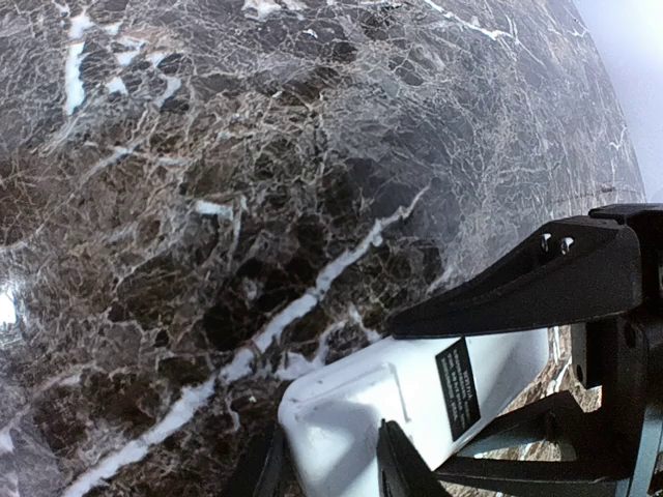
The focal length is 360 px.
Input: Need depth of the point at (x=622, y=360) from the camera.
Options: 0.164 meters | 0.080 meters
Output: 0.080 meters
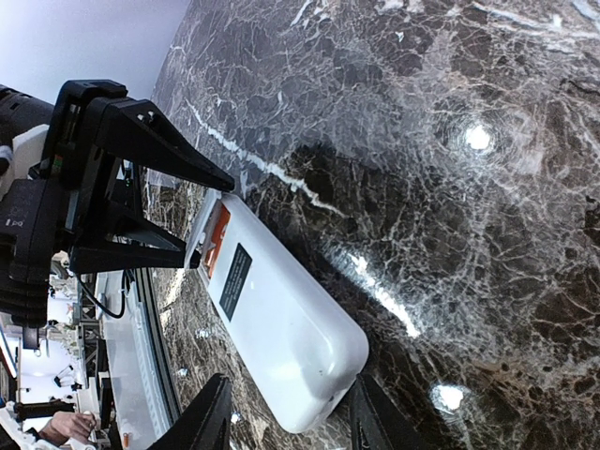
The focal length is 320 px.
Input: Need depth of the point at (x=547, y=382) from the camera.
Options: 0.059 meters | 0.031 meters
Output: 0.059 meters
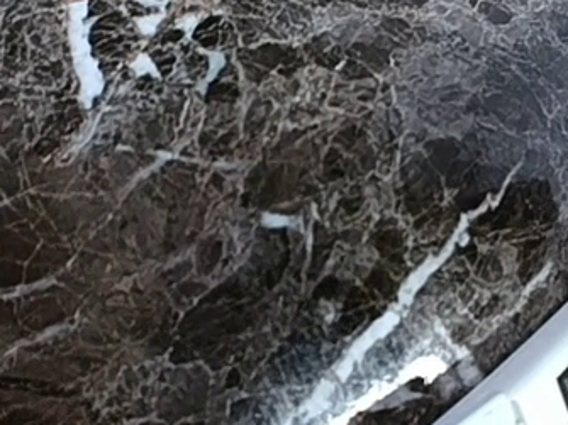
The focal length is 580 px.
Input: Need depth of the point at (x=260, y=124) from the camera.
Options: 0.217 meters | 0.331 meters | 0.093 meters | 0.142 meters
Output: 0.142 meters
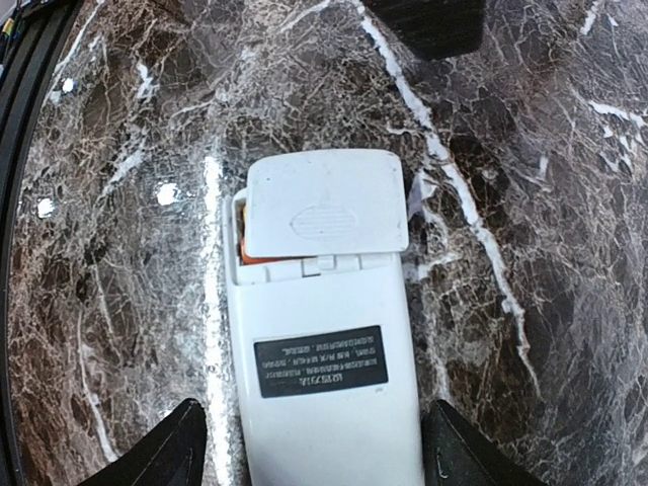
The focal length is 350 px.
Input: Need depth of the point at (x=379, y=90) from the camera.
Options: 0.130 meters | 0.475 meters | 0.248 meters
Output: 0.130 meters
